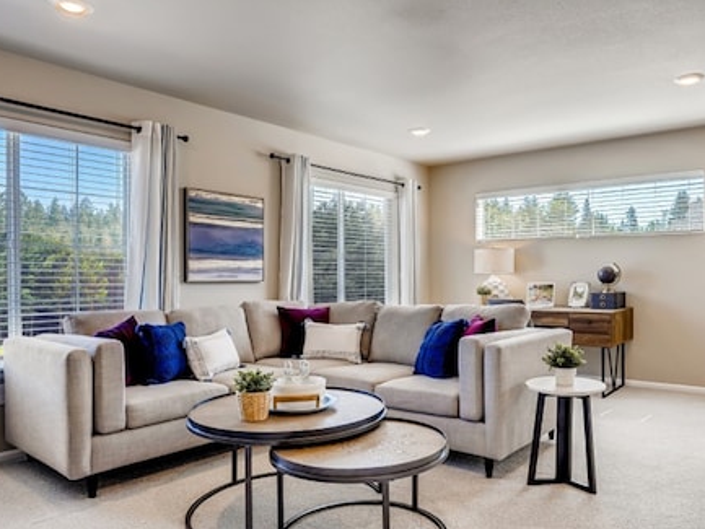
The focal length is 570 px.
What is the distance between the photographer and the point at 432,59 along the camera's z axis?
348 centimetres

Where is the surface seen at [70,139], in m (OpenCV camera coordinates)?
(-1.81, -0.81, 3.96)

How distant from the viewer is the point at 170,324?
3.85 m

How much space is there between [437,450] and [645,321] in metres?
3.90

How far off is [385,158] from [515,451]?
3.89 meters

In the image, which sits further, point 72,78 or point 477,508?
point 72,78

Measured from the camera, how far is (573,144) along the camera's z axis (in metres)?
5.57

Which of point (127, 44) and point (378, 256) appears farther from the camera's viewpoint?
point (378, 256)

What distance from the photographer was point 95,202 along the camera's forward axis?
4.11 meters

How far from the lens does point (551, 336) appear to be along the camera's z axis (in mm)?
3467

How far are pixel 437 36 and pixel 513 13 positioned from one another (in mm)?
466

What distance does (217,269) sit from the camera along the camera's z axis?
4.72m

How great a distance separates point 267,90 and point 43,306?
2.06 metres

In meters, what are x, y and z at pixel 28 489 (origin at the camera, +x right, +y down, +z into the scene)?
(-1.63, 1.15, 3.10)

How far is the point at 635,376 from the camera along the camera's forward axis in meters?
5.20

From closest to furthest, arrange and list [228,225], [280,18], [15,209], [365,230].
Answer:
1. [280,18]
2. [15,209]
3. [228,225]
4. [365,230]

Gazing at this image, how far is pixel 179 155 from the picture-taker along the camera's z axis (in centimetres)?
454

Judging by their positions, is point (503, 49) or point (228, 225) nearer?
point (503, 49)

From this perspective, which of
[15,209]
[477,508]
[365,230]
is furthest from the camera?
[365,230]

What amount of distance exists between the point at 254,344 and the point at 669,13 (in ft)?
11.2

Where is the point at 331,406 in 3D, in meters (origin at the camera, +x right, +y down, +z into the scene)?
(-0.09, 0.65, 2.61)

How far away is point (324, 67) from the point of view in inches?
146

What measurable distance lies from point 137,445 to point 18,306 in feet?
4.34
